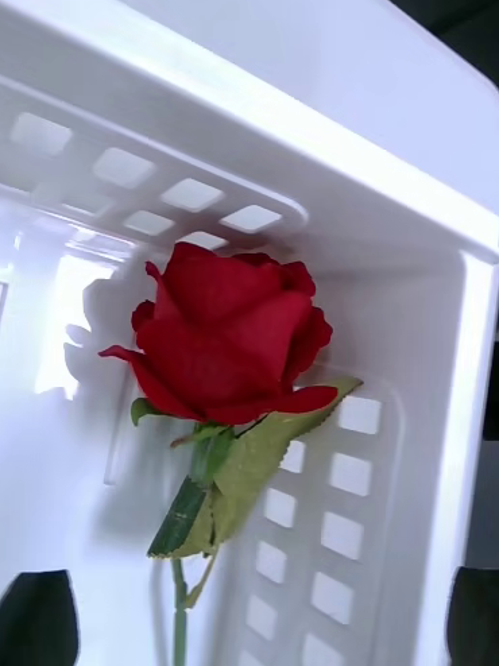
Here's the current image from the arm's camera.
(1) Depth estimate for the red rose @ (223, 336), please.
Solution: roughly 19.3 cm
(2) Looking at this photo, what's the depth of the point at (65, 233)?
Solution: roughly 21.3 cm
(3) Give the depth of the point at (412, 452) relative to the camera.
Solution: roughly 19.6 cm
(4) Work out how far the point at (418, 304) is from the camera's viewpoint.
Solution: roughly 20.3 cm
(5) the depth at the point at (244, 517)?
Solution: roughly 22.7 cm
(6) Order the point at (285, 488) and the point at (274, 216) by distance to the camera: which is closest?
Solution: the point at (274, 216)
